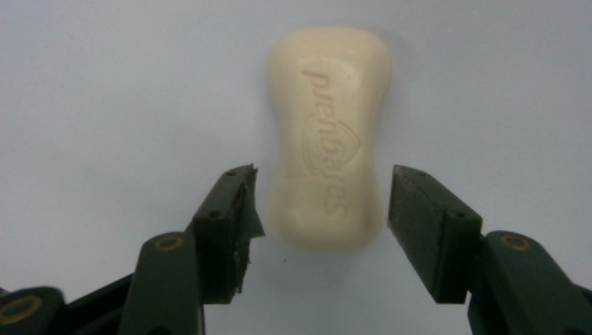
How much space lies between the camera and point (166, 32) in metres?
0.144

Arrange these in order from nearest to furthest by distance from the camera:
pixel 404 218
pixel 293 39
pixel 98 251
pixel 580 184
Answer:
pixel 404 218 → pixel 293 39 → pixel 580 184 → pixel 98 251

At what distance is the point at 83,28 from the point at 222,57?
7.0cm

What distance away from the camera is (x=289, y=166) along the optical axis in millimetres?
126

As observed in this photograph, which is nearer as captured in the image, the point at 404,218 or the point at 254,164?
the point at 404,218

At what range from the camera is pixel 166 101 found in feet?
0.492

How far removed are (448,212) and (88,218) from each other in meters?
0.175

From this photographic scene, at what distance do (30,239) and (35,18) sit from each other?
116 mm

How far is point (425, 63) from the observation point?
140mm

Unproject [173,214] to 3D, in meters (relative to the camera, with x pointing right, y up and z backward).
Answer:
(-0.064, -0.025, -0.160)

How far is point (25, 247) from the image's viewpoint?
168 millimetres

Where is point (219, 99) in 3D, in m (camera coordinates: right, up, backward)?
(-0.037, 0.033, -0.149)

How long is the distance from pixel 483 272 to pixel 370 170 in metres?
0.064

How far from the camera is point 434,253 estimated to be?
0.075 metres

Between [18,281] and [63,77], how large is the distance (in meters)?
0.119

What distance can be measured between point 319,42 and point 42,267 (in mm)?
192

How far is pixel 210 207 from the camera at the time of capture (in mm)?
76

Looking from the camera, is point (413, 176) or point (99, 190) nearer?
point (413, 176)

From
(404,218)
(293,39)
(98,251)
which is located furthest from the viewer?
(98,251)

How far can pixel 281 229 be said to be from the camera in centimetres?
13.1

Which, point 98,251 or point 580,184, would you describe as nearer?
point 580,184

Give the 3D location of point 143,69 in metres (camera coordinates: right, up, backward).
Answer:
(-0.075, 0.048, -0.148)

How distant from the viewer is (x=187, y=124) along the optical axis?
15.2cm
